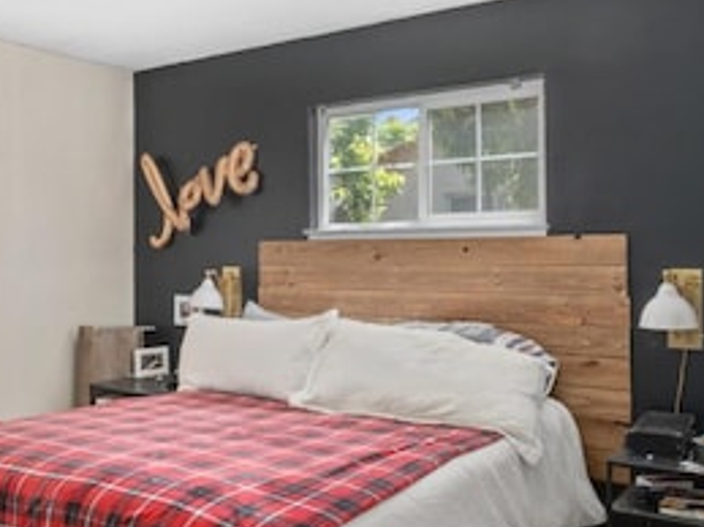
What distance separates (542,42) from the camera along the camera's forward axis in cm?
347

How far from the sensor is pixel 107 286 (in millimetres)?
4541

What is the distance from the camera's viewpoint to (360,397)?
3.05 meters

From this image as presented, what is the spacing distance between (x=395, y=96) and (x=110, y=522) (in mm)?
2460

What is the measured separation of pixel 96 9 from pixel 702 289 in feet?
8.71

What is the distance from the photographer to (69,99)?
4.32 meters

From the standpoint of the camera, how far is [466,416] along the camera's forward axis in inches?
112

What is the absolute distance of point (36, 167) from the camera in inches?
163

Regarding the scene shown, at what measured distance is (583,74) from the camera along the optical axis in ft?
11.1

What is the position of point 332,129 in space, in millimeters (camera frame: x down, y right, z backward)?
(-658, -107, -4103)

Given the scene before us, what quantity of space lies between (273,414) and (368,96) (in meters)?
1.62

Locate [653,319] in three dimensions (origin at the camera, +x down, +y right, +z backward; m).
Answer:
(0.19, 1.00, -2.95)

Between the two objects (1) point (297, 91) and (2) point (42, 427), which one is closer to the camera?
(2) point (42, 427)

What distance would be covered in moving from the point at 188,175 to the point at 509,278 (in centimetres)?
190

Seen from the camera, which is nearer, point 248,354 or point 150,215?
point 248,354

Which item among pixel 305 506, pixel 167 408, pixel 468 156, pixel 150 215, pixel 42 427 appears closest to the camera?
pixel 305 506

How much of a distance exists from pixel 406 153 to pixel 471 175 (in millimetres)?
338

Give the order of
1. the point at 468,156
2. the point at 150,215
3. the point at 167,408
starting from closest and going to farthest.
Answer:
the point at 167,408 → the point at 468,156 → the point at 150,215

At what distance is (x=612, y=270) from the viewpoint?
3.29 m

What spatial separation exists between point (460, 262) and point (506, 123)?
0.62 metres

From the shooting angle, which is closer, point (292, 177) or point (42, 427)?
point (42, 427)

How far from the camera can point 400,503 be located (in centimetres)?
217

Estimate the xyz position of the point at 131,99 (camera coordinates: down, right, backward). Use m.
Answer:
(-0.94, -1.27, -4.69)
